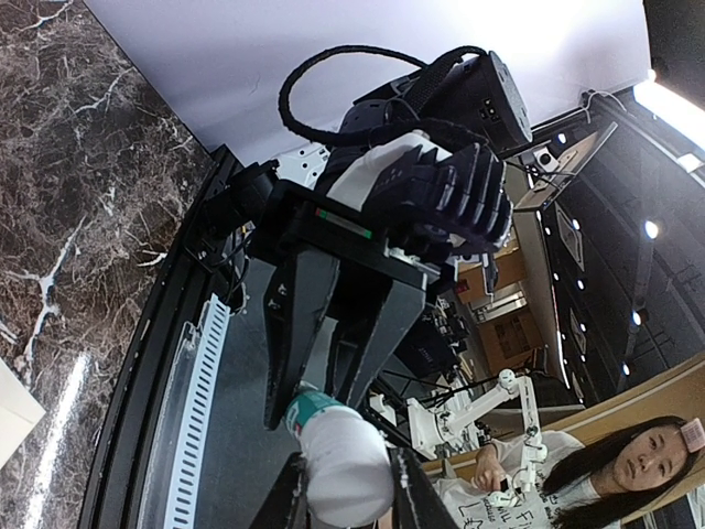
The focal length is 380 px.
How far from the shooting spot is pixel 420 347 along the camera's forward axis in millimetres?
3647

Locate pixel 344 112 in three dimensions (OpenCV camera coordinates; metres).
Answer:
(0.002, -0.285, 0.667)

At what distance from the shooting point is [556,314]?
511.6 cm

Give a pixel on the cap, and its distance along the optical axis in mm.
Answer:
(342, 457), 84 mm

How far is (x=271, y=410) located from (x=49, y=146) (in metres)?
0.40

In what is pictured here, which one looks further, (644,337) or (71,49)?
(644,337)

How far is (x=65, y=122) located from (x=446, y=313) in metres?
3.99

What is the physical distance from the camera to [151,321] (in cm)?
39.4

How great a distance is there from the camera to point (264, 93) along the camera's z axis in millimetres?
640

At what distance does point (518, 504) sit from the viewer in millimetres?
740

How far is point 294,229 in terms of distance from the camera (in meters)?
0.16

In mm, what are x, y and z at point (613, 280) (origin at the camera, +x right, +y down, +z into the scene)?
(3389, 180, 3926)

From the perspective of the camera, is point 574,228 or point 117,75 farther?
point 574,228

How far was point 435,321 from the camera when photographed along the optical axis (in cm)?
354.2

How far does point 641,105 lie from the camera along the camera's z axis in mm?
465

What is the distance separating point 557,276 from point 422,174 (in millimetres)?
6066

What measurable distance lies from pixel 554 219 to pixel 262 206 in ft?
18.66
